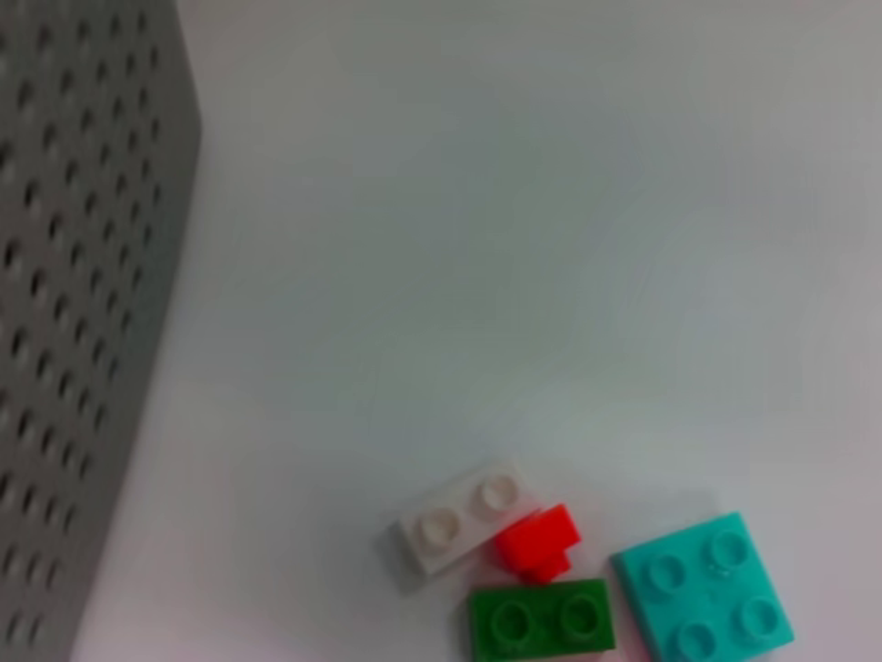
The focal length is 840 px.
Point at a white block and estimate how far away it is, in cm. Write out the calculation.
Pixel: (460, 516)
Edges: (411, 547), (523, 478)
Apparent size = √((523 − 411)² + (547 − 478)²) = 132 px
Real size ≈ 3.0 cm
Depth = focal length × real size / apparent size = 840 × 3.0 / 132 = 19.1 cm
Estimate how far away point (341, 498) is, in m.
0.200
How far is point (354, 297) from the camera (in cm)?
21.7
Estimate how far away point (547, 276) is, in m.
0.223
